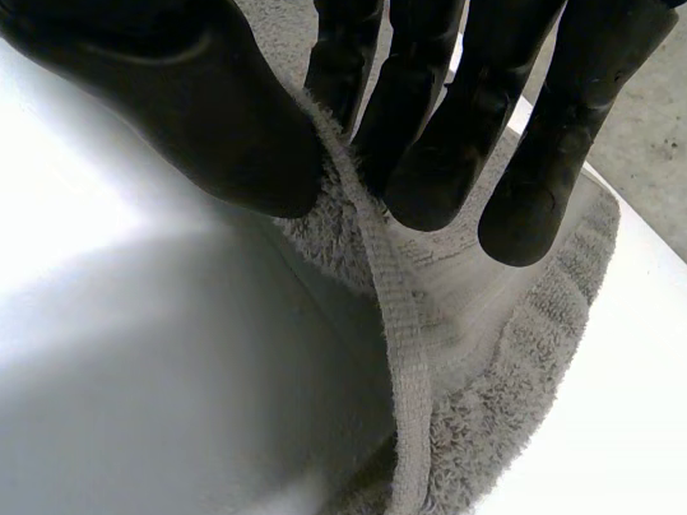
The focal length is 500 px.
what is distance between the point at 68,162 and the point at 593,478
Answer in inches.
9.3
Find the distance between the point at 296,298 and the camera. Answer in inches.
6.7
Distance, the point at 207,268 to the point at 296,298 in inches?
1.2
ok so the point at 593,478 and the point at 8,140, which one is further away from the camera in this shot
point at 593,478
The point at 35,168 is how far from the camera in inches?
5.8
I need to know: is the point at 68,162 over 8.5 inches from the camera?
no
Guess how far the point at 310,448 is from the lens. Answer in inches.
5.6
